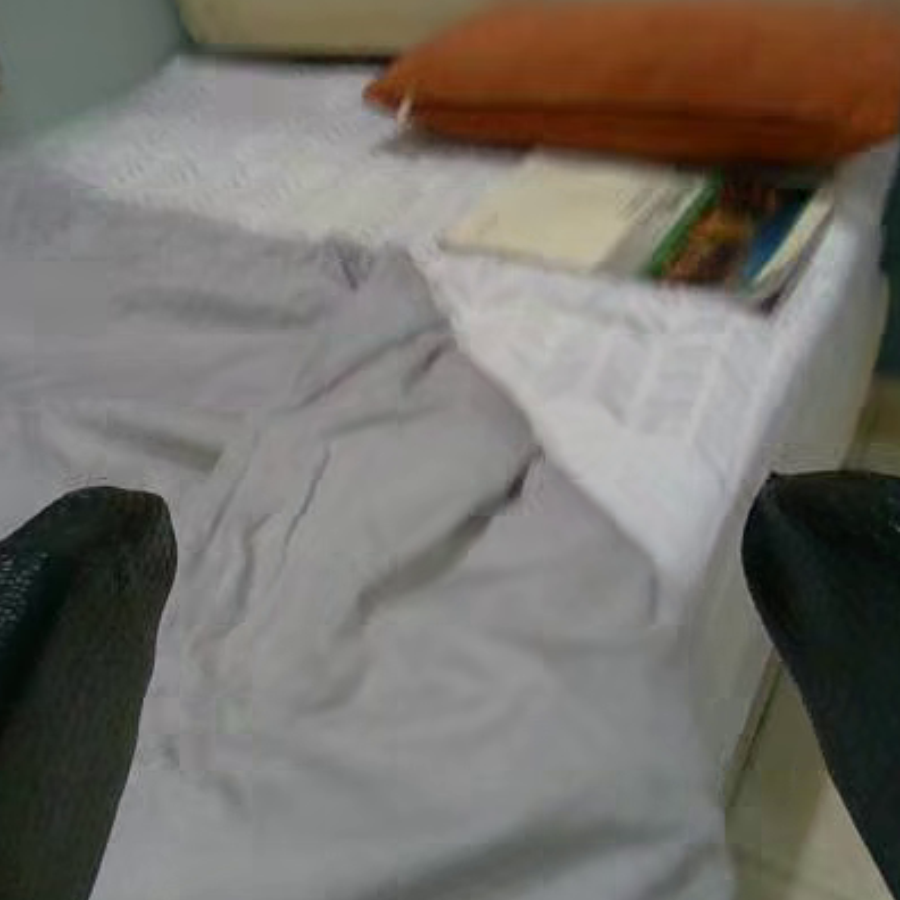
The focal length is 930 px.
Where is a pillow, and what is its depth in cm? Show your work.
Position in the image: (607, 101)
Endpoints: (650, 3), (650, 155)
Span in the image = 155 - 3 = 152 px
True span ≈ 14.3 cm
Distance from the camera = focal length * true span / span in the image = 930 * 14.3 / 152 = 87.5 cm
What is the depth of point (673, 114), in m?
0.784
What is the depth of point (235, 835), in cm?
34.1
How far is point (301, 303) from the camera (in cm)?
65.2
